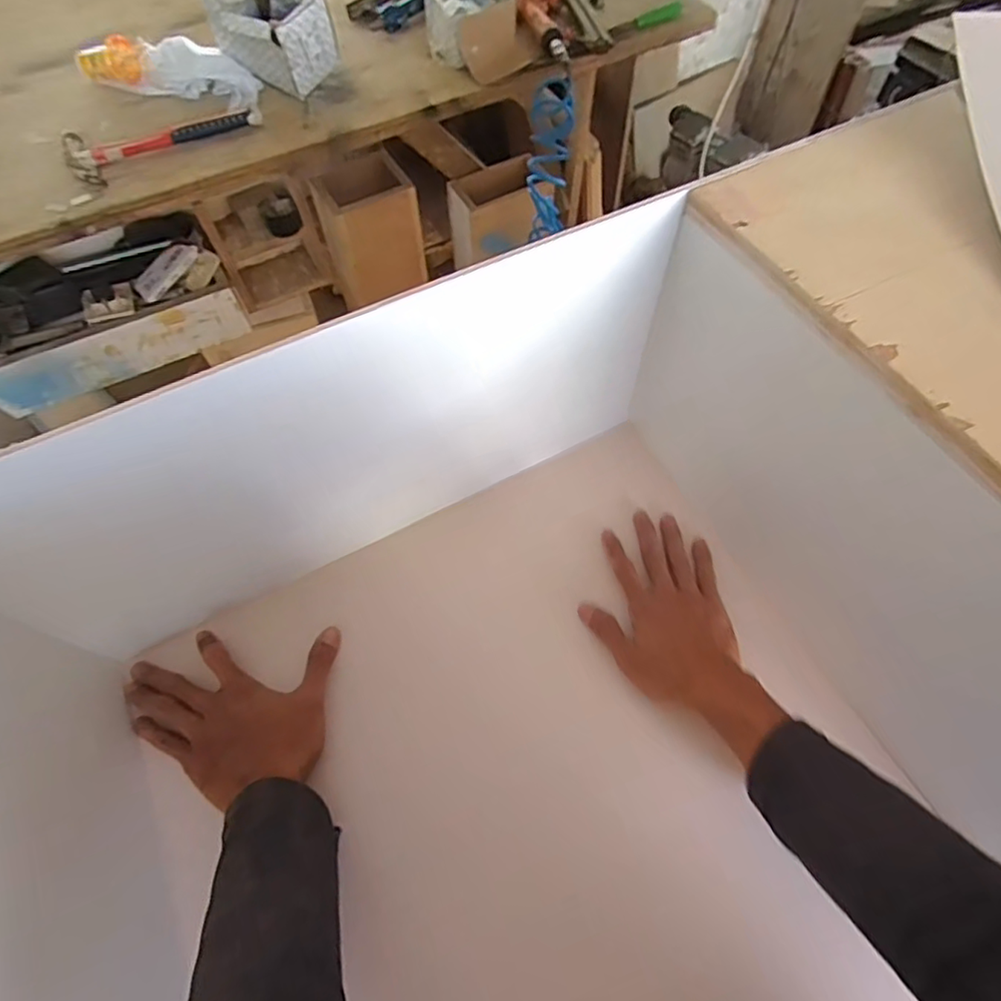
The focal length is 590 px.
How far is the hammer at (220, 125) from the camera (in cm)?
98.0
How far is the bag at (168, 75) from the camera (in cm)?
103.1
